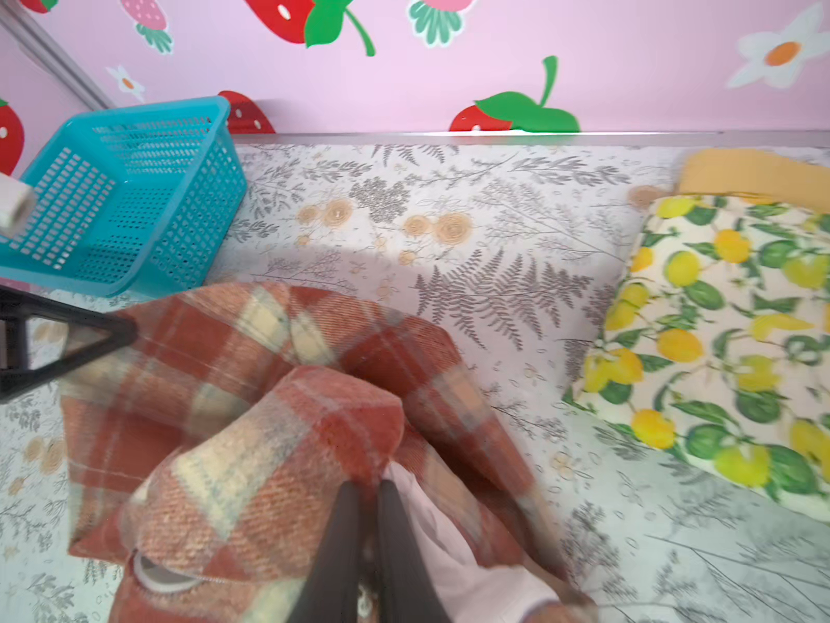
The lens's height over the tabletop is 31.3 centimeters.
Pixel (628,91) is 2.2 centimeters above the tabletop.
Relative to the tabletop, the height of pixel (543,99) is 2.0 centimeters.
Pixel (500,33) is 8.9 centimeters above the tabletop.
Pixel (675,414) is 4.2 centimeters above the tabletop.
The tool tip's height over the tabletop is 21.2 centimeters.
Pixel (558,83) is 3.5 centimeters above the tabletop.
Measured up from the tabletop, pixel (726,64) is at 4.1 centimeters.
